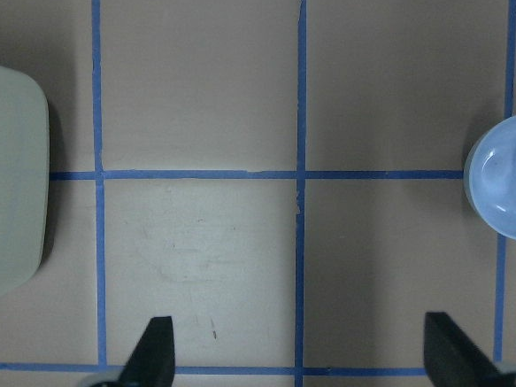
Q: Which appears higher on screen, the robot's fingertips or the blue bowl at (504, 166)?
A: the blue bowl at (504, 166)
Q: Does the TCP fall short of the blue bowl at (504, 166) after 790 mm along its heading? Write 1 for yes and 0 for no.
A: 0
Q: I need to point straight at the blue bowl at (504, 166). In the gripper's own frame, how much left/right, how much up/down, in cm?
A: right by 26.3 cm, up by 3.3 cm
